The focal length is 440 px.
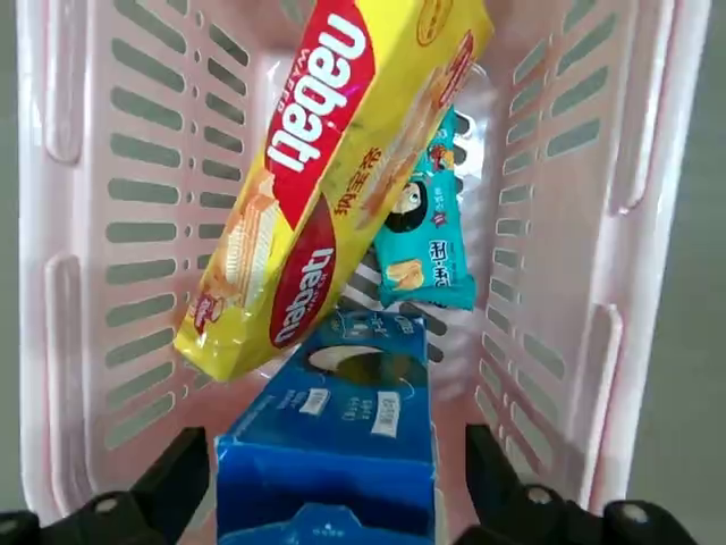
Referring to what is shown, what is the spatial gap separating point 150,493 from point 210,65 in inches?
7.79

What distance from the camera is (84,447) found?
0.533 ft

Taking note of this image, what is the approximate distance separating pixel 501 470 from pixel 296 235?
0.115 m

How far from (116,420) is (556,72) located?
0.235 meters

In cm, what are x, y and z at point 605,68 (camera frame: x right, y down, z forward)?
(8.0, -6.8, 14.4)

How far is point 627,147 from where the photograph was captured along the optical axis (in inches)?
5.11

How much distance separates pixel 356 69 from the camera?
0.153 meters

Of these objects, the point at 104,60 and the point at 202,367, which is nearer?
the point at 104,60

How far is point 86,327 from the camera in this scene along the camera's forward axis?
15.9cm

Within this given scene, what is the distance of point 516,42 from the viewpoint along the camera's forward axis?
228 millimetres

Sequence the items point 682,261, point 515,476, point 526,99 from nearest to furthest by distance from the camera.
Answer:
point 515,476 → point 526,99 → point 682,261

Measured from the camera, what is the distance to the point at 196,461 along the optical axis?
0.435 ft

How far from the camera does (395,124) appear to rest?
7.37 inches

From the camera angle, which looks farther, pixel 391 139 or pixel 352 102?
pixel 391 139

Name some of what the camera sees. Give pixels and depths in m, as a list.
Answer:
- blue pack [330, 454]: 0.113 m
- teal packet [423, 233]: 0.241 m
- yellow-orange pack [330, 169]: 0.172 m
- pink basket [79, 169]: 0.150 m

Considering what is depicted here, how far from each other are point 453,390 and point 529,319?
0.112 metres

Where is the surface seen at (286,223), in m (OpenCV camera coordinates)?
(-0.031, -0.021, 0.176)

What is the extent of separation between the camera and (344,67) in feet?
0.501
